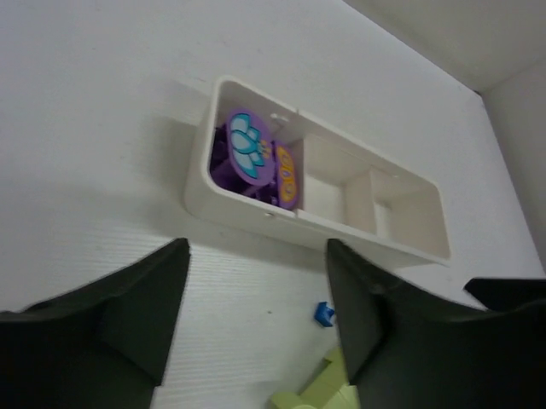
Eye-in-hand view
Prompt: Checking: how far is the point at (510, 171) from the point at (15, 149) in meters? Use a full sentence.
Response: The Euclidean distance from the point at (510, 171) to the point at (15, 149) measures 0.852 m.

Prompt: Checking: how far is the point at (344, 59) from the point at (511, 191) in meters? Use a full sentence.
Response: The Euclidean distance from the point at (344, 59) to the point at (511, 191) measures 0.475 m.

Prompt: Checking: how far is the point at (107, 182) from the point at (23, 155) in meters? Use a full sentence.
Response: The Euclidean distance from the point at (107, 182) to the point at (23, 155) measures 0.050 m.

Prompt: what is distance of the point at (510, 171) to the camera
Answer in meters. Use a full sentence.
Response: The distance from the camera to the point at (510, 171) comes out to 0.722 m.

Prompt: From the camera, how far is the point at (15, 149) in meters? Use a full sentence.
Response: The depth of the point at (15, 149) is 0.203 m.

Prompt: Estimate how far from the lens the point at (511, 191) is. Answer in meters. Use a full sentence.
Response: The range from the camera to the point at (511, 191) is 0.678 m.

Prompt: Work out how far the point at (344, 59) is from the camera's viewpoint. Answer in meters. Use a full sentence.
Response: The range from the camera to the point at (344, 59) is 0.469 m.

